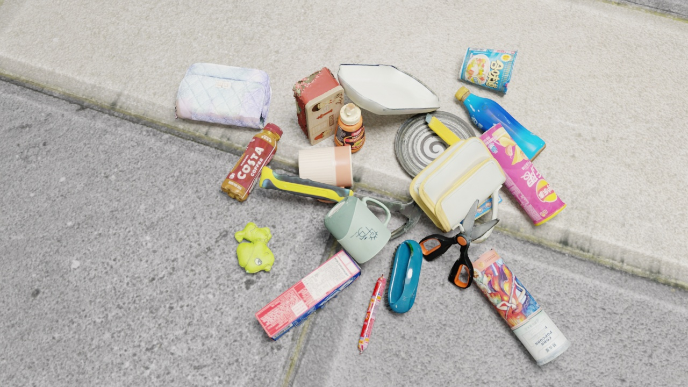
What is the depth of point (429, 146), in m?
1.05
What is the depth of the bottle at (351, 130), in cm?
100.6
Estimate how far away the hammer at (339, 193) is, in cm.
96.7
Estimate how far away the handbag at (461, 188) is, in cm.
93.0
